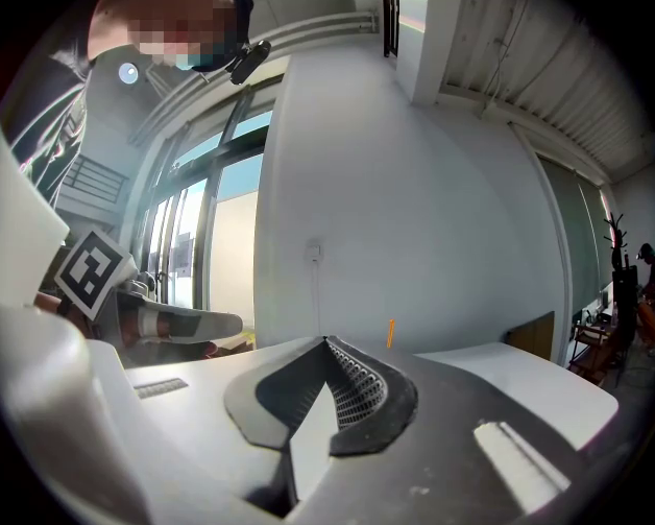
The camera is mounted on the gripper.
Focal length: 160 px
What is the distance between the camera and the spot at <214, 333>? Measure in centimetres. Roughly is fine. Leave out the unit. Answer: 14
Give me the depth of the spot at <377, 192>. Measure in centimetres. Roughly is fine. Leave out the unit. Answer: 80
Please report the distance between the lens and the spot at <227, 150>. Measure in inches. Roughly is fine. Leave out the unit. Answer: 55
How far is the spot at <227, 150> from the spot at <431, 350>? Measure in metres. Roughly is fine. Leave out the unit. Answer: 2.48
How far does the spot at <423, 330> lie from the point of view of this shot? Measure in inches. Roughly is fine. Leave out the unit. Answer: 26
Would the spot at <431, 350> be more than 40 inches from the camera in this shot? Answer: No.
